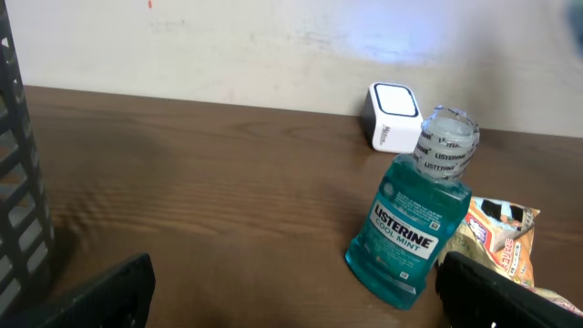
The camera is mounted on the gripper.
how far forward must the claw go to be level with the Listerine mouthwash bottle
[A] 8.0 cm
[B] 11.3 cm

B

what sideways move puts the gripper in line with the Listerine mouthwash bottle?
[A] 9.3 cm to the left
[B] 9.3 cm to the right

B

